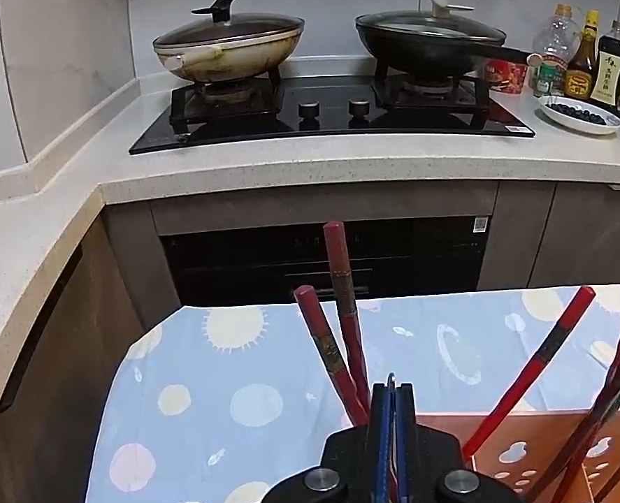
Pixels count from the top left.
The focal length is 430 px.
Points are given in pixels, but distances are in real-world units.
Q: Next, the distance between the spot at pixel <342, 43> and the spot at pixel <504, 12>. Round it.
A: 47 cm.
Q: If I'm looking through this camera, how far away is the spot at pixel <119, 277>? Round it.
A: 75 cm.
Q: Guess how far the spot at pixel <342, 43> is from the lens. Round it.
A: 108 cm.
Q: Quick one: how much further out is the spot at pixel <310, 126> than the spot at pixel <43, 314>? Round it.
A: 28 cm.
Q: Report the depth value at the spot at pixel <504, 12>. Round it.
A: 100 cm.
